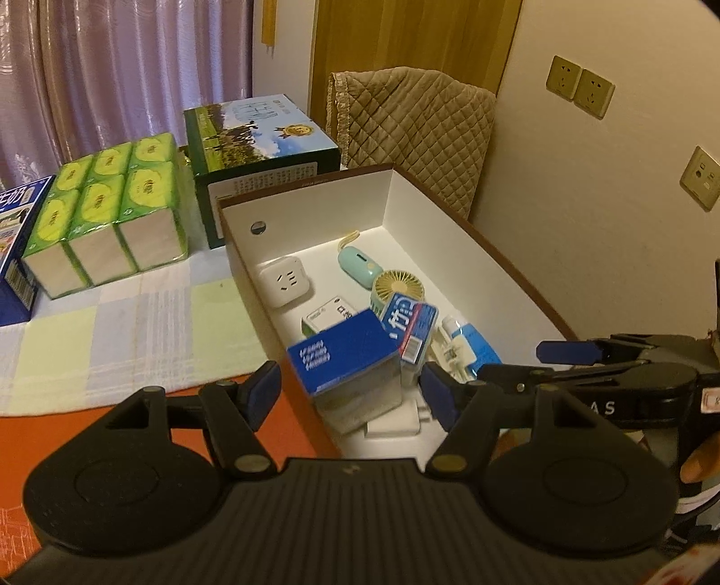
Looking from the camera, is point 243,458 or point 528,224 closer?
point 243,458

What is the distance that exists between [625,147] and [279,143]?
0.650 meters

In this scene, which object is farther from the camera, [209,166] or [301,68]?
[301,68]

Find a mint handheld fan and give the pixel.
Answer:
(396, 286)

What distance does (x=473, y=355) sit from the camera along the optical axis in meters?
0.327

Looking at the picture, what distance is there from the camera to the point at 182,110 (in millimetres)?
1090

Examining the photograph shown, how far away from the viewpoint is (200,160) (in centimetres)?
38.1

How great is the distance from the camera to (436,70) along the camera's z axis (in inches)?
22.98

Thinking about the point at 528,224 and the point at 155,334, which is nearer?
the point at 155,334

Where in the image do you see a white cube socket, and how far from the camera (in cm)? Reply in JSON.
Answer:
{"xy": [285, 280], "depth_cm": 37.7}

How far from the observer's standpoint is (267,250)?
0.427m

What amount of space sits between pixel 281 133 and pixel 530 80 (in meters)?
0.618

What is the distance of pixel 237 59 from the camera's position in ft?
3.442

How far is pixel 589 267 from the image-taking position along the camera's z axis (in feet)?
2.063

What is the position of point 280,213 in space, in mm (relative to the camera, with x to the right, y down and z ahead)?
(-88, -90, 395)

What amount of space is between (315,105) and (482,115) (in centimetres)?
38.3

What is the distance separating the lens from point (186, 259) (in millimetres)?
431

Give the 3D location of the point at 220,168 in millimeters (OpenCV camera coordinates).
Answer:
(-161, -144, 368)

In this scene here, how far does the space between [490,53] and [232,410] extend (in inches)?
34.35

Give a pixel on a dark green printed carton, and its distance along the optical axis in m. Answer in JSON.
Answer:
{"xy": [263, 149], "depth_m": 0.406}

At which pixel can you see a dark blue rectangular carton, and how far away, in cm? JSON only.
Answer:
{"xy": [344, 360], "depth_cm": 20.4}
